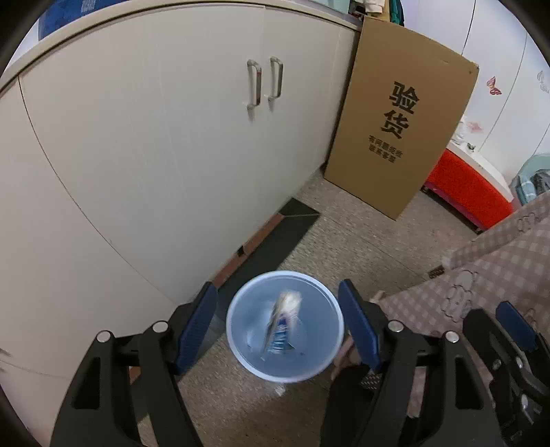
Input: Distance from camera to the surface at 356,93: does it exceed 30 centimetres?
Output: Yes
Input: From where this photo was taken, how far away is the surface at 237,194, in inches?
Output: 20.5 inches or so.
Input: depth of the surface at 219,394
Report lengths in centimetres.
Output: Roughly 48.9 centimetres from the viewpoint.
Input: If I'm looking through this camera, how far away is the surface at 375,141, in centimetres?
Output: That's 73.7 centimetres.
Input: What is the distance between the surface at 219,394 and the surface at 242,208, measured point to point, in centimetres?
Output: Best guess: 57.9 centimetres.
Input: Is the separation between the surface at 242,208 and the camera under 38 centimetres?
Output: No
